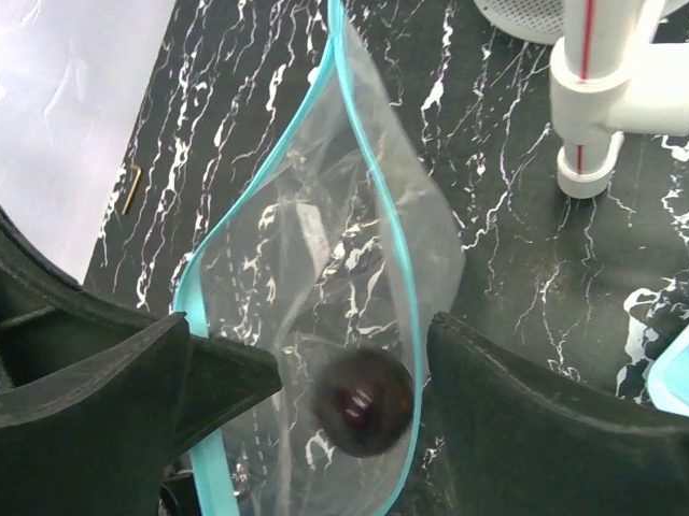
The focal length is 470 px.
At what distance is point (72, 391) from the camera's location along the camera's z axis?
8.0 cm

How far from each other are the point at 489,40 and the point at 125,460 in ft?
1.40

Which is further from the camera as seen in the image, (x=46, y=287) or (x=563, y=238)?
(x=563, y=238)

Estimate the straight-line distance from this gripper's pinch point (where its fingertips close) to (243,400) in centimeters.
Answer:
4.5

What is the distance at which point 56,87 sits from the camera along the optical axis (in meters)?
0.53

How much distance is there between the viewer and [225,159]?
1.671ft

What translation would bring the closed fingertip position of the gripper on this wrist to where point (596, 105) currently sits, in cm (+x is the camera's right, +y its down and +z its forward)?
(12.2, -8.7, 6.2)

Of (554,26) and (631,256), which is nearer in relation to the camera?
(631,256)

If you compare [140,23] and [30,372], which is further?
[140,23]

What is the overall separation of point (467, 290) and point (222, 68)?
38.2cm

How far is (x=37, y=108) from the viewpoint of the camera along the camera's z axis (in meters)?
0.51

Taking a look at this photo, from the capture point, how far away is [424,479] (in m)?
0.36

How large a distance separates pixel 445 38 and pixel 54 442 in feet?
1.46

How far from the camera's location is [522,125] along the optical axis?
15.14 inches

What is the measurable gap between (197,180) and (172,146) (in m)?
0.07

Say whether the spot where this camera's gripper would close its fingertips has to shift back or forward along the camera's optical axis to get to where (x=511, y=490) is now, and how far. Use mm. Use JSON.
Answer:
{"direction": "back", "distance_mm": 61}

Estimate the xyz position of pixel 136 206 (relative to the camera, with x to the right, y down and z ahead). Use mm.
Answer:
(-256, -63, 556)

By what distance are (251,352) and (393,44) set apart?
37.4 centimetres

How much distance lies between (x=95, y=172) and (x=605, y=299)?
0.58 metres

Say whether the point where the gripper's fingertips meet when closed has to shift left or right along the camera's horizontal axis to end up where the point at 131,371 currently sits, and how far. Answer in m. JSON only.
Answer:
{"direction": "left", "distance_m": 0.035}

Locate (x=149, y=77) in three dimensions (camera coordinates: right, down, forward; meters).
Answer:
(-0.255, -0.236, 0.593)

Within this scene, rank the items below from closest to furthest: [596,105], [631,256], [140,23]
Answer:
[596,105] → [631,256] → [140,23]

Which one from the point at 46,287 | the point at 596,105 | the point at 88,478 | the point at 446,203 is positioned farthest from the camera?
the point at 446,203

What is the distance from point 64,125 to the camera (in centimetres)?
54.5

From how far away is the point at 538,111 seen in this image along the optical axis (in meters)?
0.38

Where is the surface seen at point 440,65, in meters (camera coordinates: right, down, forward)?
(0.086, -0.173, 0.424)

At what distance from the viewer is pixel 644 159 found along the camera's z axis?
0.34m
